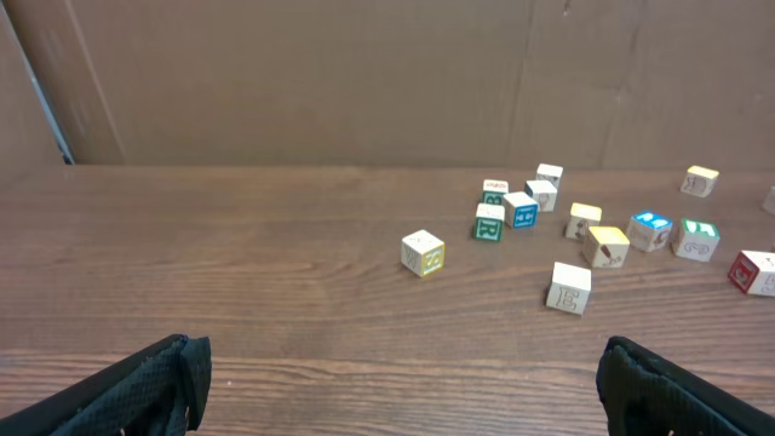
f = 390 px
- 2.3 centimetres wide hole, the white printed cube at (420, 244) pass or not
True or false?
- false
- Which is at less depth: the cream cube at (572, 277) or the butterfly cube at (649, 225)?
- the cream cube
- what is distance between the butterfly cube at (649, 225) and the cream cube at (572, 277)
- 14.6 centimetres
